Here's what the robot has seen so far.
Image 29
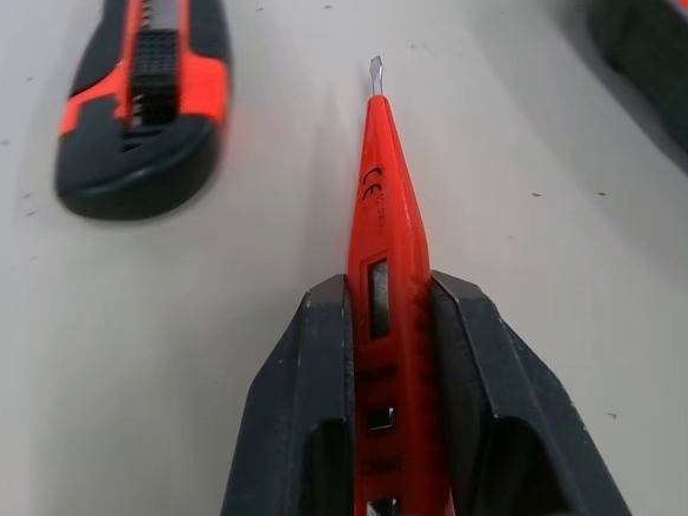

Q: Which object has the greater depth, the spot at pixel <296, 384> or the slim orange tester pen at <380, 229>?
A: the slim orange tester pen at <380, 229>
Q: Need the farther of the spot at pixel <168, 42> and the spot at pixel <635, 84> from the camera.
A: the spot at pixel <635, 84>
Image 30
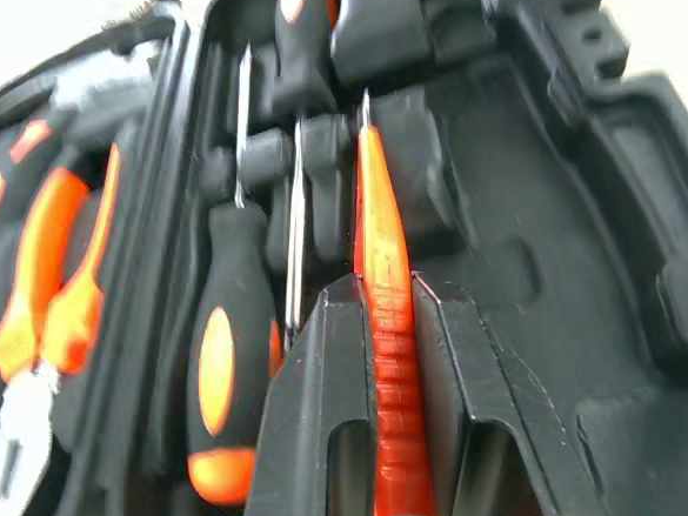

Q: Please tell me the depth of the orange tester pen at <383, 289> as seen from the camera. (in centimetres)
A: 9.5 centimeters
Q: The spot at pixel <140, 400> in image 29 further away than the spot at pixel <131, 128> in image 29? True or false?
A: false
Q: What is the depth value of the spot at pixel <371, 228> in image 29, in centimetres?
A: 9.5 centimeters
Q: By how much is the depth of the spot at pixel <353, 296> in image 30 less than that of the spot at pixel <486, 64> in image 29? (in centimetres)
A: 6.8 centimeters
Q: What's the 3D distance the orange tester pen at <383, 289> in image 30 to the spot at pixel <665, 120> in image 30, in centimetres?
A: 7.3 centimeters
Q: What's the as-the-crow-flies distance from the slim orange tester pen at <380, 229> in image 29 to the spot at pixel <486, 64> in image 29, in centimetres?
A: 8.8 centimeters
